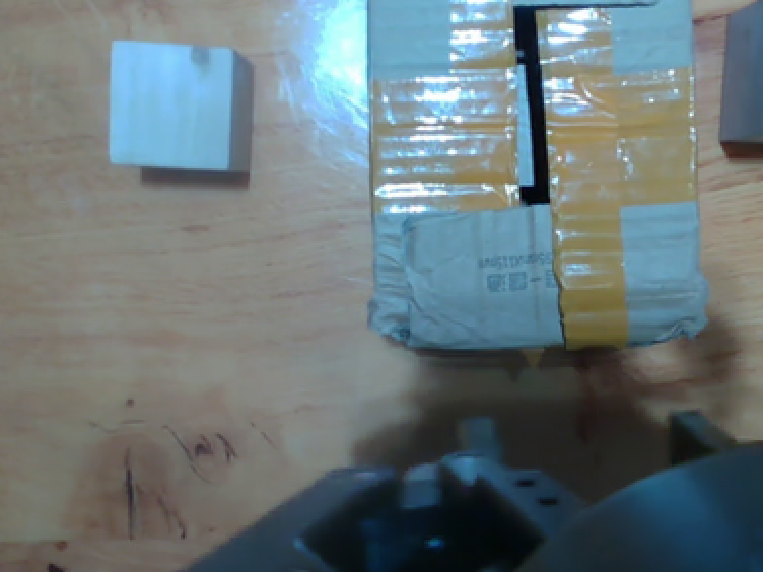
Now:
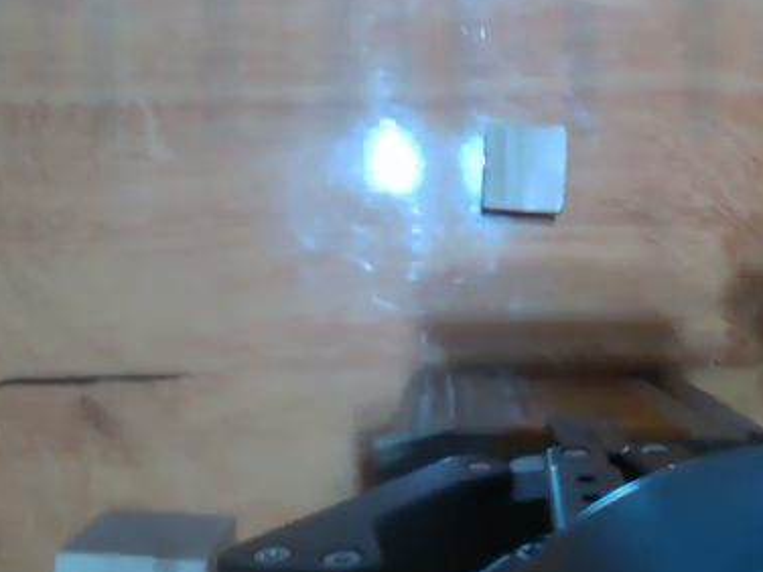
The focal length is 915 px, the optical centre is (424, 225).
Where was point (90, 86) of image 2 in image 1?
out of view
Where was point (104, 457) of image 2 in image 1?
[142, 15]
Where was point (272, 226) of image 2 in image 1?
out of view
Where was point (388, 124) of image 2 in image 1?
out of view
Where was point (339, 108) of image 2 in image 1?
out of view
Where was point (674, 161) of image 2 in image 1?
out of view
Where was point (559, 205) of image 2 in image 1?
out of view
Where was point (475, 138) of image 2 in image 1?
out of view
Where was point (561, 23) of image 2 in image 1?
out of view
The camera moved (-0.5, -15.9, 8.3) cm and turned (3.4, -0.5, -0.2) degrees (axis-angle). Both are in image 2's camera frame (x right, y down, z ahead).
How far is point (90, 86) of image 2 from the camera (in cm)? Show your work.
Match in image 1: out of view, so can't triangulate
Estimated depth ≈ 35.1 cm
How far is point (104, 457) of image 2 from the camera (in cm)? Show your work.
Match in image 1: (142, 15)
Lens distortion: small
Corrected for the turn = (142, 15) rotated by (-3.4, 0.5, 0.2) degrees = (155, 71)
Disparity in y = 71 − 457 = -386 px
Pixels from centre = 71 − 225 = -154 px
Depth = (focal length × move down − pixels from centre × move ahead) / disparity = (915 × (-15.9) − (-154) × 8.3) / (-386) = (-14548.5 − (-1278.2)) / (-386) = -13270.3 / (-386) = 34.4 cm
